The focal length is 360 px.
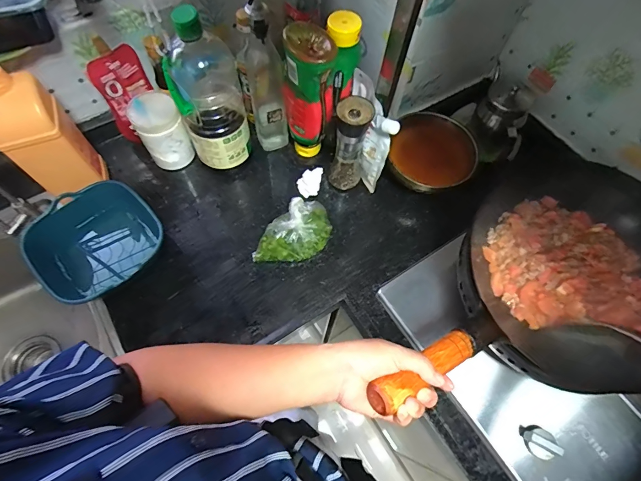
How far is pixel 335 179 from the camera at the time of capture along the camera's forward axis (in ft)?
2.250

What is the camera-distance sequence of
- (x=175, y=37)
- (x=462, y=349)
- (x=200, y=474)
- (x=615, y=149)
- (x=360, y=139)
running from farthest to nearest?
1. (x=615, y=149)
2. (x=360, y=139)
3. (x=175, y=37)
4. (x=462, y=349)
5. (x=200, y=474)

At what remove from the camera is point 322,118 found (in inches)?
24.84

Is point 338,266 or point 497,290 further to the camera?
point 338,266

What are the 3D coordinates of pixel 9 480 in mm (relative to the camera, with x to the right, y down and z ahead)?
(-167, 129, 194)

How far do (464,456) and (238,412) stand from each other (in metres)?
0.371

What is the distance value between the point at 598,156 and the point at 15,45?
0.989 metres

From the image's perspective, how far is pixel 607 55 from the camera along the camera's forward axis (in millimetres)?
600

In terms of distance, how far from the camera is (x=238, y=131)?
62.8 cm

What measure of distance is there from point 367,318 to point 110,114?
0.624 meters

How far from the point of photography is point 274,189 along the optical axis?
0.711 metres

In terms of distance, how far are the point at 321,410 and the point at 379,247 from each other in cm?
84.8

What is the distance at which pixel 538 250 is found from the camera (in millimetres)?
546

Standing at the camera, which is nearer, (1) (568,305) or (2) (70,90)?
(1) (568,305)

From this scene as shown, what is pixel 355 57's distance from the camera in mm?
596

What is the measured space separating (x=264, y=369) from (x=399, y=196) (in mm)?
465

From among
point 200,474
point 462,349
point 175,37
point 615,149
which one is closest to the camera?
point 200,474

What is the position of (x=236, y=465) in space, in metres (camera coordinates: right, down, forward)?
(-0.059, 0.156, 0.251)

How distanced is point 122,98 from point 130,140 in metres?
0.112

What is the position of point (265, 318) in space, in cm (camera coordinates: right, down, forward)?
(-9.0, 12.8, 59.7)

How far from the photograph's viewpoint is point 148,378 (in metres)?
0.334

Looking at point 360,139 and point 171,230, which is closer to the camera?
point 360,139

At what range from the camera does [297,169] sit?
71.1 centimetres
